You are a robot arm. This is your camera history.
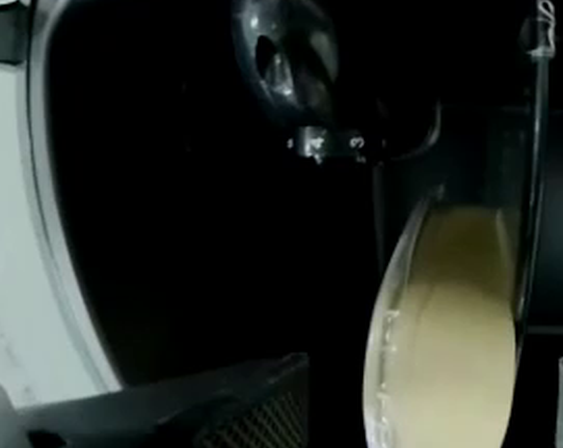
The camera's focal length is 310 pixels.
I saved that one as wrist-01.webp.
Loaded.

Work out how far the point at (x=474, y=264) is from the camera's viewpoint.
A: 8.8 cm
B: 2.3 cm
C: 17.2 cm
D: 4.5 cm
A
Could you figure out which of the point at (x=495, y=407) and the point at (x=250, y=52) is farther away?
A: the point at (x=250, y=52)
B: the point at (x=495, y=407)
A
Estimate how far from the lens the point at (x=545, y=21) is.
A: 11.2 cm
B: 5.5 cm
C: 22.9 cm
B
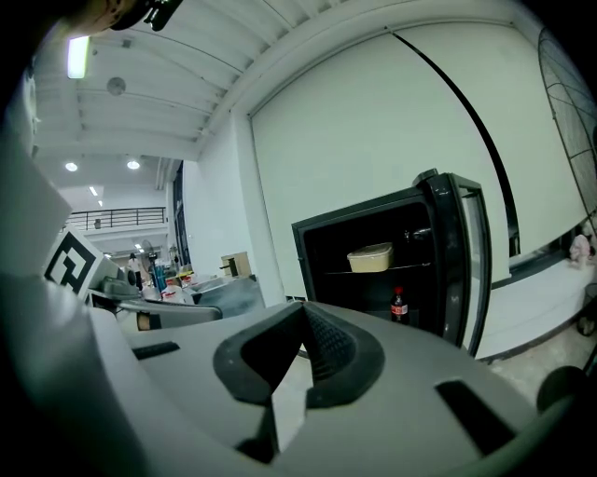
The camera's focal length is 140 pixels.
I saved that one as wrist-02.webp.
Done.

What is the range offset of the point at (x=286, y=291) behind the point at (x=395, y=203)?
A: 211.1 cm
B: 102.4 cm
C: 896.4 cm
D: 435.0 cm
B
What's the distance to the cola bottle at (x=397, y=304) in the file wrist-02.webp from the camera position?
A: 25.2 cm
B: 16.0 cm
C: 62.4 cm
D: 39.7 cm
D
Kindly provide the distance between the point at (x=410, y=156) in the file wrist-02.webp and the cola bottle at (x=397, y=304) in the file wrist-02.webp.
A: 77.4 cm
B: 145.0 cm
A
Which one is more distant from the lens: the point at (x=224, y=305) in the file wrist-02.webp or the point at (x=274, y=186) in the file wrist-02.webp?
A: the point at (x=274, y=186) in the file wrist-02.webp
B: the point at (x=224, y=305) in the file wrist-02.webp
A
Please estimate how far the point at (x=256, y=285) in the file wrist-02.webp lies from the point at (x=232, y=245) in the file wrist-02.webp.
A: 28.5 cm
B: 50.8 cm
B
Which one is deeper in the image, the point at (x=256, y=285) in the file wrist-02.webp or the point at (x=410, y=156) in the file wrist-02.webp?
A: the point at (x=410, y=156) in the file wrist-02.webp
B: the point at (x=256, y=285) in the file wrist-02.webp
B
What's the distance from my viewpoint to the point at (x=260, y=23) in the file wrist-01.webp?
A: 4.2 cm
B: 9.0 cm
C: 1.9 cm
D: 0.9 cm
B
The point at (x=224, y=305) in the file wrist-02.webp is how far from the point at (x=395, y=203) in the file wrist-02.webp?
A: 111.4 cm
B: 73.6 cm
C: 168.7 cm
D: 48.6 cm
A
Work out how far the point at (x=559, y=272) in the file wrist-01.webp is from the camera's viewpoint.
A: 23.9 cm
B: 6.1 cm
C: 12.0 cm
A
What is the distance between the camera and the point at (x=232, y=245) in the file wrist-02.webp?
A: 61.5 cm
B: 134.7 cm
B
